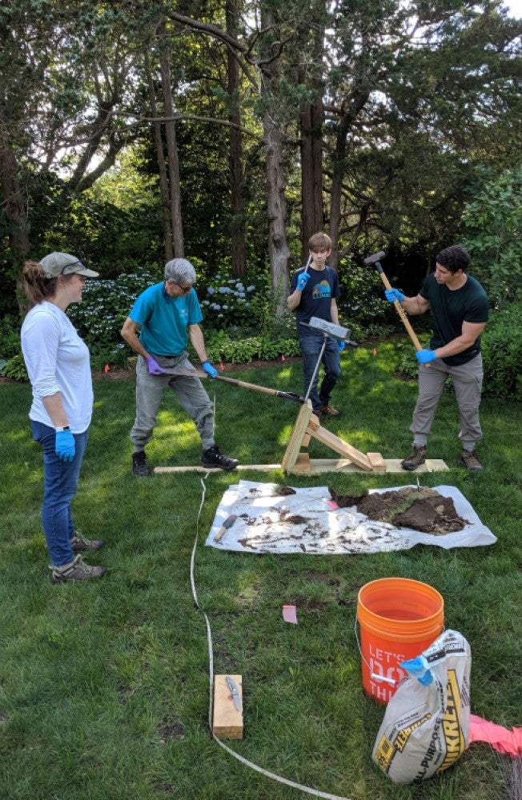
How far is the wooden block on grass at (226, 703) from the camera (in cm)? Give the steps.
Endpoints: (228, 675), (227, 739)
True size ≈ 26.3 cm
Size in the image = sqrt((228 - 227)^2 + (739 - 675)^2) = 64 px
Focal length ≈ 560 px
Depth = focal length * true size / size in the image = 560 * 26.3 / 64 = 230.1 cm
